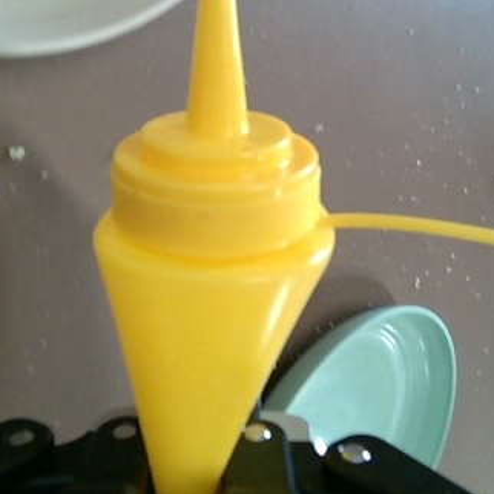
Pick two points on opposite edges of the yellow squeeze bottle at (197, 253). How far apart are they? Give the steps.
Real size ≈ 4.1 cm
Endpoints: (108, 213), (305, 301)
Size in pixels = √((305 − 108)² + (301 − 213)²) = 216 px
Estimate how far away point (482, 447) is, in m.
0.535
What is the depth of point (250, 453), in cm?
11.1
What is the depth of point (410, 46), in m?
0.316
